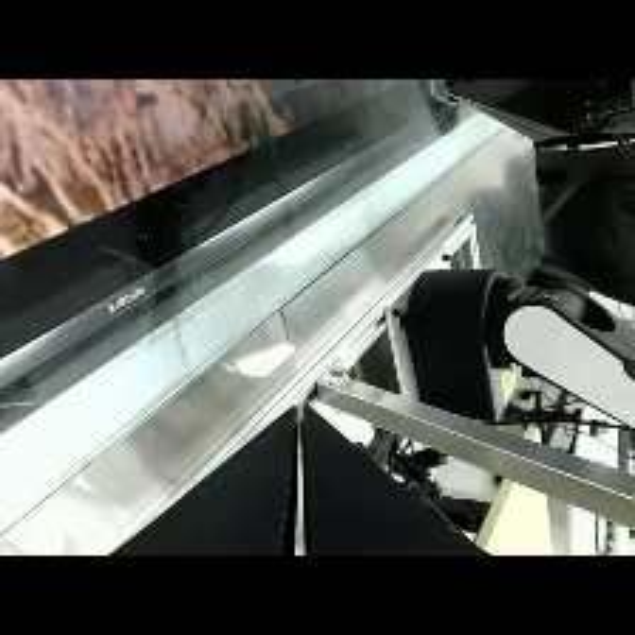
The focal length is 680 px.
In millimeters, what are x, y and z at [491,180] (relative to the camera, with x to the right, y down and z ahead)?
(245, -187, 852)

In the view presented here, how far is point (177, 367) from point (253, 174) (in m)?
0.15

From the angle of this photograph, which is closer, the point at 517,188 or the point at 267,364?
the point at 267,364

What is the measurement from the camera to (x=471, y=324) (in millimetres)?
572

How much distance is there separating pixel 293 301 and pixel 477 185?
417 mm

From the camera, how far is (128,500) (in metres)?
0.36

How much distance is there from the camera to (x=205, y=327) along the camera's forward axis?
41.2 cm

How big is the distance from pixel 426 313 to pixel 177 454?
0.28m

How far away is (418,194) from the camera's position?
66.8cm

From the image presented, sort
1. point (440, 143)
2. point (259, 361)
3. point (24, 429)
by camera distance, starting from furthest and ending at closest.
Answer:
point (440, 143)
point (259, 361)
point (24, 429)

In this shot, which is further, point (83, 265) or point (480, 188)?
point (480, 188)

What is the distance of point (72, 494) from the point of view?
33.1cm

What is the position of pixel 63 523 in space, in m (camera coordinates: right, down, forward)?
(-0.112, 0.094, 0.329)

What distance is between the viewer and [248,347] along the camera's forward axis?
0.45m

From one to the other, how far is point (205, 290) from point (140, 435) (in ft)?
0.32

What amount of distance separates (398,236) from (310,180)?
0.497 feet

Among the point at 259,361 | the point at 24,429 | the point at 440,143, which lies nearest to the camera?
the point at 24,429

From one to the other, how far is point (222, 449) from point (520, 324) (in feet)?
0.90

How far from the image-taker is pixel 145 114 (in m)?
0.37

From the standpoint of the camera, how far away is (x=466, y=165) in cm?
77.6

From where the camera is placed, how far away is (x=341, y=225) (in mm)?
548

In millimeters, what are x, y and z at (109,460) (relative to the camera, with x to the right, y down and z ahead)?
(-96, 68, 350)

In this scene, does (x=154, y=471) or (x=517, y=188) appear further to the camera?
(x=517, y=188)
